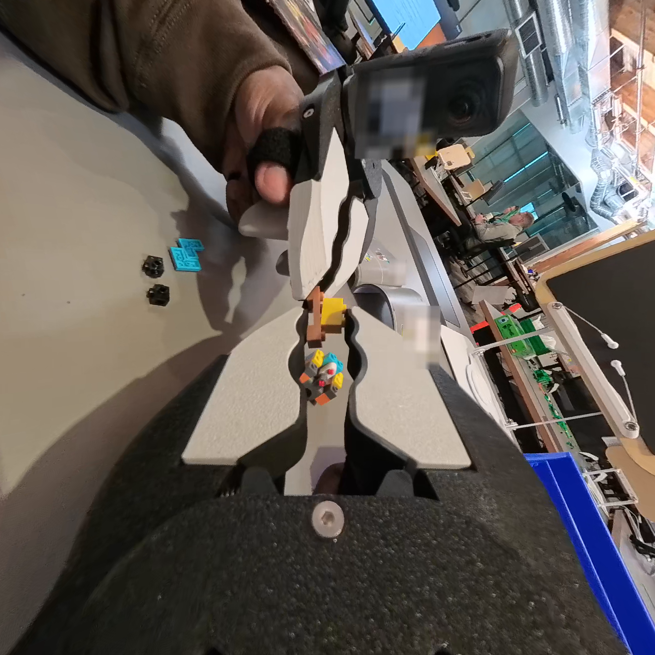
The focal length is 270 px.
| the surface at x=41, y=289 camera depth | 12.9 centimetres |
| the surface at x=170, y=6 z distance from camera | 15.6 centimetres |
| distance from camera to the surface at x=432, y=17 | 393.0 centimetres |
| distance from the surface at x=41, y=289 to the surface at x=432, y=17 | 605.2 centimetres |
| Euclidean distance the surface at x=26, y=199 to the surface at x=570, y=625 | 24.0 centimetres |
| the surface at x=474, y=357 / the surface at x=170, y=6 distance | 59.2 centimetres |
| the surface at x=460, y=645 distance from lens | 3.8 centimetres |
